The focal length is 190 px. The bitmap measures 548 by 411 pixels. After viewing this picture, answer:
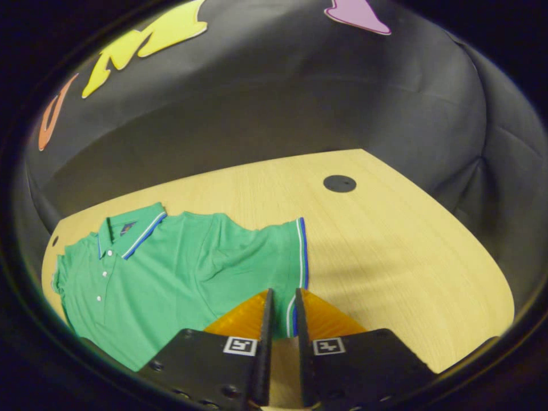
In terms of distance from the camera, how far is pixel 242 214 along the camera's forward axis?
9.87 inches

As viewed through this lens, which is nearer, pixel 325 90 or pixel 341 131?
pixel 325 90

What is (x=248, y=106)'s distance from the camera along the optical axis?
0.912 feet

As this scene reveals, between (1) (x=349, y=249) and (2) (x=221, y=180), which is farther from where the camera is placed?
(2) (x=221, y=180)

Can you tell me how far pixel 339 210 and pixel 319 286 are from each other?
0.12 m

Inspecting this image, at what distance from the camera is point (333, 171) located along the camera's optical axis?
1.040 ft

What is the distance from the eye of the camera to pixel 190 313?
12.9cm

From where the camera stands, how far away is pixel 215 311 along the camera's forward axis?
132mm

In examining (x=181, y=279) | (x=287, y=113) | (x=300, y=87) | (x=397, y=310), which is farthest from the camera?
(x=287, y=113)

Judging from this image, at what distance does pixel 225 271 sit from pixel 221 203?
138mm

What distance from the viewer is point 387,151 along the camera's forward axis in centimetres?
35.0

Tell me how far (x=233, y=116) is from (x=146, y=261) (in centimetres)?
29.6

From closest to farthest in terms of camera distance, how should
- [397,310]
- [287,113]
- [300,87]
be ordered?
[397,310]
[300,87]
[287,113]

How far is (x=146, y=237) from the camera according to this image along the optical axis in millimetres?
221

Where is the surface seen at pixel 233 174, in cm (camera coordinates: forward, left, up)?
(35.2, 8.1, 6.9)

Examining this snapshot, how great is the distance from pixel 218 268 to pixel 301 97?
1.072ft

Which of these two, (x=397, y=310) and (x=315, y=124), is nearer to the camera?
(x=397, y=310)

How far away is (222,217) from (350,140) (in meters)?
0.32

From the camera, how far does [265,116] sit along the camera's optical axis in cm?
29.9

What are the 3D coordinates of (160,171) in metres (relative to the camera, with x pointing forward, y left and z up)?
(0.347, 0.255, 0.087)

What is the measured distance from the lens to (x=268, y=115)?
0.30 metres

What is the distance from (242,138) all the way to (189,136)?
4.16 inches

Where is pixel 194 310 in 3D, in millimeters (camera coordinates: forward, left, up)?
(132, 77, -110)
